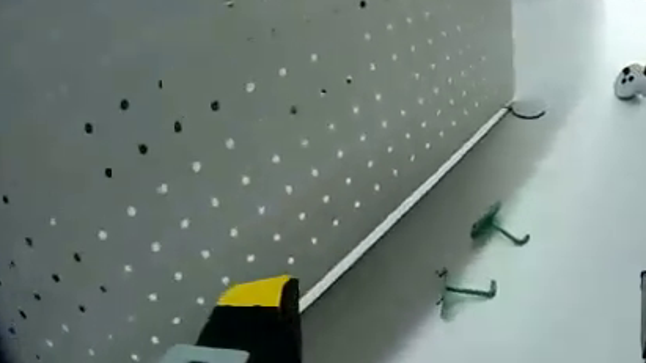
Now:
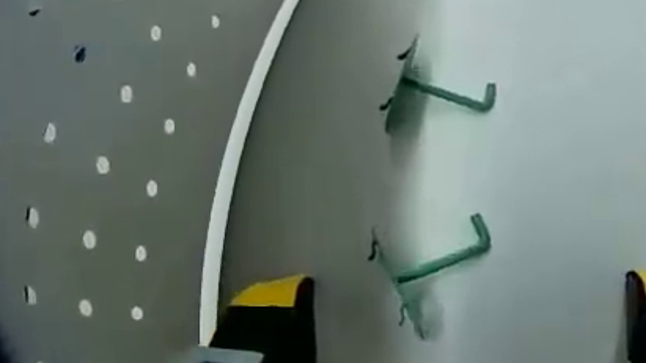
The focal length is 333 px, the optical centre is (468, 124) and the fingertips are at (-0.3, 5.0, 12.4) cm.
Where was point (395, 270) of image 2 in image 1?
[447, 283]
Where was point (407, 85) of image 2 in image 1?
[489, 223]
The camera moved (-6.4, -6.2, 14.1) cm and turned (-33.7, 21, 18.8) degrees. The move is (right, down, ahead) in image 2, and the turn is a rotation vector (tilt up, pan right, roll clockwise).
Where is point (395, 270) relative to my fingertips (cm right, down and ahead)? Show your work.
Match in image 1: (447, 283)
Lens distortion: too large to triangulate
Depth by eye ≈ 11.9 cm
Right of the camera ≈ -2.8 cm
Down from the camera ≈ 5.7 cm
From the fingertips = (right, down, depth) - fingertips = (-2.8, 5.7, 11.9) - (-0.3, 5.0, 12.4) = (-2.5, 0.7, -0.5) cm
Would the fingertips close on that exact spot? maybe
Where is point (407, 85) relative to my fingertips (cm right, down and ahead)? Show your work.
Match in image 1: (489, 223)
Lens distortion: too large to triangulate
Depth by eye ≈ 14.9 cm
Right of the camera = (x - centre x) · depth / focal length = (407 - 468) · 14.9 / 333 = -2.7 cm
Down from the camera = (y - centre y) · depth / focal length = (85 - 124) · 14.9 / 333 = -1.7 cm
From the fingertips = (right, down, depth) - fingertips = (-2.7, -1.7, 14.9) - (-0.3, 5.0, 12.4) = (-2.4, -6.7, 2.5) cm
Would the fingertips close on that exact spot? no
